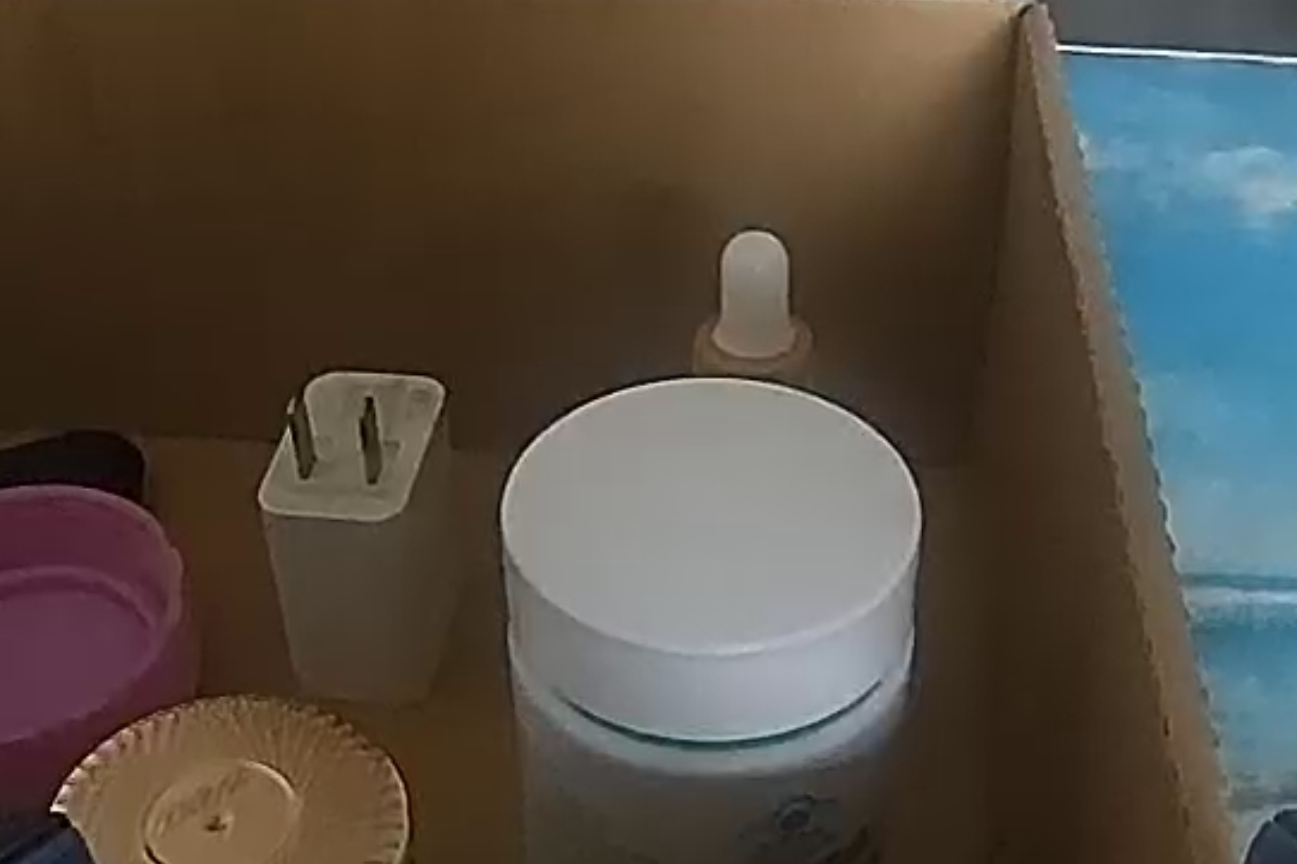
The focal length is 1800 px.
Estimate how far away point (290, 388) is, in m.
0.376
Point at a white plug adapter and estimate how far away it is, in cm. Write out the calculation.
Position in the image: (357, 532)
Opposite edges: (349, 373), (377, 702)
Span in the image = sqrt((377 - 349)^2 + (702 - 373)^2) = 330 px
Physical span: about 6.0 cm
Depth = focal length * physical span / span in the image = 1800 * 6.0 / 330 = 32.7 cm
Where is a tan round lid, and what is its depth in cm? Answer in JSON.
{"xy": [230, 807], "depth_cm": 24.9}
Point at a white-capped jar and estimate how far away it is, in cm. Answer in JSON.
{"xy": [709, 664], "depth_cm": 19.4}
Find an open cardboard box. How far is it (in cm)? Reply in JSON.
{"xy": [1123, 448], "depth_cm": 21.3}
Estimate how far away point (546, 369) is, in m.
0.369
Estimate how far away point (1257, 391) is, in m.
0.402
